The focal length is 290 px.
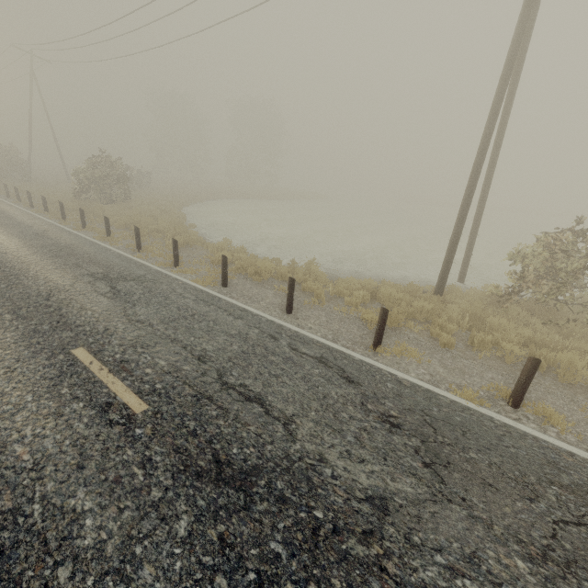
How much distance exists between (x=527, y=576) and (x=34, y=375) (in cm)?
664

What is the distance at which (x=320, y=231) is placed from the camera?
884 inches

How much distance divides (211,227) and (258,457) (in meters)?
17.8

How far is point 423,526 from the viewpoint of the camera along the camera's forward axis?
3.05 m

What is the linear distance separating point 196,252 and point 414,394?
1052cm

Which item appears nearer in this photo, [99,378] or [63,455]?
[63,455]

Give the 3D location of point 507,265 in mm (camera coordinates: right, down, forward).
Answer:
(12488, -1638, 17188)

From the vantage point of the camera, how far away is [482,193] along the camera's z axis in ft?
34.6

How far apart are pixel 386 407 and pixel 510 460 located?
1.68 m

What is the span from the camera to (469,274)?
14516 mm

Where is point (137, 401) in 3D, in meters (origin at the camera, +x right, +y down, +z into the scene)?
(-2.27, 1.56, 4.25)

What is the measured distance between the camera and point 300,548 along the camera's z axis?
2.78m

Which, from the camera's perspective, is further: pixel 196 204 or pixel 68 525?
pixel 196 204

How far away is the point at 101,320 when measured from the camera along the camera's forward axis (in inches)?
247

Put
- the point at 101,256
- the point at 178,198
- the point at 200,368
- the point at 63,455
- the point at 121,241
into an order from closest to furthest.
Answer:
the point at 63,455 < the point at 200,368 < the point at 101,256 < the point at 121,241 < the point at 178,198

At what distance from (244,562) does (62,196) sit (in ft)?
88.8

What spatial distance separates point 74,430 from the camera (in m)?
3.74

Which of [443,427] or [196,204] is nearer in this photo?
[443,427]

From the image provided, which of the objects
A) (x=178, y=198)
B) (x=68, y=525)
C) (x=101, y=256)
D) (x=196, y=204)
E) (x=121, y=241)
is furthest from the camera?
(x=196, y=204)
